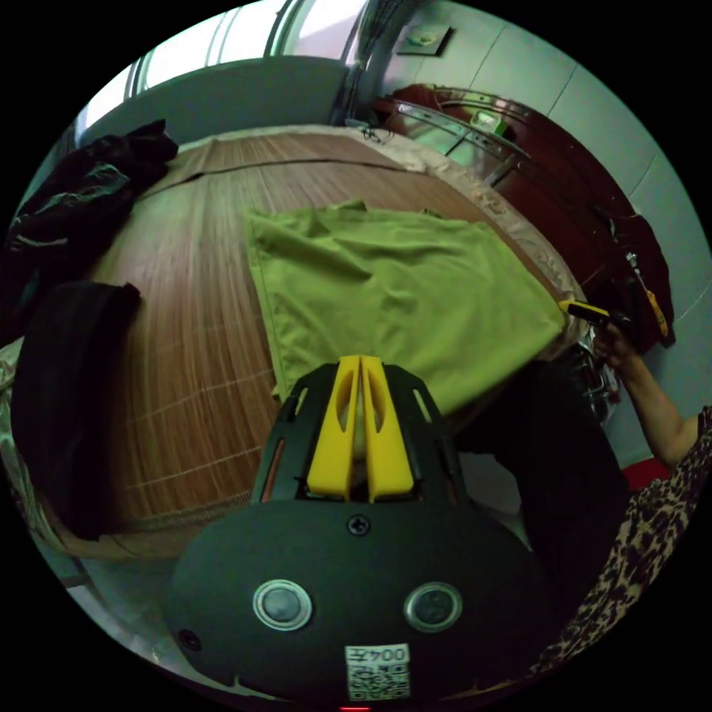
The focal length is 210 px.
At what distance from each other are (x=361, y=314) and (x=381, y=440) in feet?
0.738

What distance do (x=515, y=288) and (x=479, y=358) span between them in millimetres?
324

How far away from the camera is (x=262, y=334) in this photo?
25.3 cm

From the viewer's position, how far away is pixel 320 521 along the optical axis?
1.82 inches

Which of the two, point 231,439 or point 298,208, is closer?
point 231,439

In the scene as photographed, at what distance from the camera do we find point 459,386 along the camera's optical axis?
0.268m

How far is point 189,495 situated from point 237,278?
301mm

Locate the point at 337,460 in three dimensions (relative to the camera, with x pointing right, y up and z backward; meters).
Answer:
(-0.007, -0.034, -0.068)

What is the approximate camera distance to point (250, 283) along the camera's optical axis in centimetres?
28.0

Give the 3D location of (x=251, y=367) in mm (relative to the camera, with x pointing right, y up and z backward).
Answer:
(-127, -6, -232)

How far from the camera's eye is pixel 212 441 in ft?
0.608

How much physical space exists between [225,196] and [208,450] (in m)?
0.579

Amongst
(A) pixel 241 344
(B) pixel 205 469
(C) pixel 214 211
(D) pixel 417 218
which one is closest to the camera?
(B) pixel 205 469

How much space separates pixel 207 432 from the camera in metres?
0.188

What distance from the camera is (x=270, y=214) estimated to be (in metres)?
0.314

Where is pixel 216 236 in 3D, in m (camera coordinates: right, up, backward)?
(-0.272, 0.243, -0.306)

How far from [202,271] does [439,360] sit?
1.301 ft

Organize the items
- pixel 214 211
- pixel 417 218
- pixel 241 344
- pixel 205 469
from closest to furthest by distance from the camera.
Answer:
1. pixel 205 469
2. pixel 241 344
3. pixel 214 211
4. pixel 417 218

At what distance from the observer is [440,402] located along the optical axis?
0.250 m

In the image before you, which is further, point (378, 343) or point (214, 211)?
point (214, 211)

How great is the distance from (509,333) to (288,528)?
452 millimetres

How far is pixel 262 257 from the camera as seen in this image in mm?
276

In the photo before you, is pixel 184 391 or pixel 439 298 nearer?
pixel 184 391
